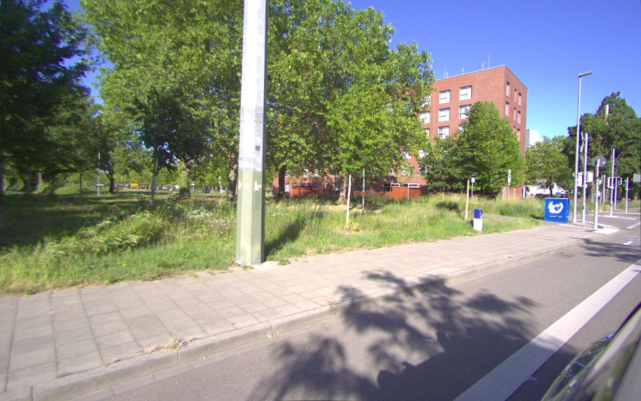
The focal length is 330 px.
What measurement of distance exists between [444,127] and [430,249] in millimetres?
54968

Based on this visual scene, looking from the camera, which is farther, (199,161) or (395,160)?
(395,160)

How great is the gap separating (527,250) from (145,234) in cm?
967

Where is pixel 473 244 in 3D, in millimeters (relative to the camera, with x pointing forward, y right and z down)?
(9547, 4543, 1333)

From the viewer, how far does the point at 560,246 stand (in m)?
10.1

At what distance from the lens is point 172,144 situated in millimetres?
13221

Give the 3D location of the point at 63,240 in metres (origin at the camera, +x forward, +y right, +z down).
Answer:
(5.52, -4.20, 0.71)

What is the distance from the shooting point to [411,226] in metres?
12.2

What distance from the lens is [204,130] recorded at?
15.3 metres

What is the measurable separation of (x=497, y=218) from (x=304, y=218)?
12.6 m

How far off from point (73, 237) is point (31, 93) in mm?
3378

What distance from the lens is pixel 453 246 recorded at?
357 inches

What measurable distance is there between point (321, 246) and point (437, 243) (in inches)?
151

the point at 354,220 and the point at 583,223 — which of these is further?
the point at 583,223

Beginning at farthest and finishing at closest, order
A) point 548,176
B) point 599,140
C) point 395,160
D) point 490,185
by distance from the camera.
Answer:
point 548,176, point 490,185, point 599,140, point 395,160

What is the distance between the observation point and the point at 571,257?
8.70 meters

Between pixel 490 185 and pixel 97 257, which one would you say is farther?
pixel 490 185

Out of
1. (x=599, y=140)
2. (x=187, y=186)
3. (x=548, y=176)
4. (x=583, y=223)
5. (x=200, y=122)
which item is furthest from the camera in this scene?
(x=548, y=176)

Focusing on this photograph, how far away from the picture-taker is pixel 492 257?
7.81 metres

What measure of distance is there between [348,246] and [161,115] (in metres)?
9.19

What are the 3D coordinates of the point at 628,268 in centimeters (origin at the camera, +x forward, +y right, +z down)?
(730, 688, 152)

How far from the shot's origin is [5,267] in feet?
16.1

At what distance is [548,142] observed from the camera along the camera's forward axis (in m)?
65.4
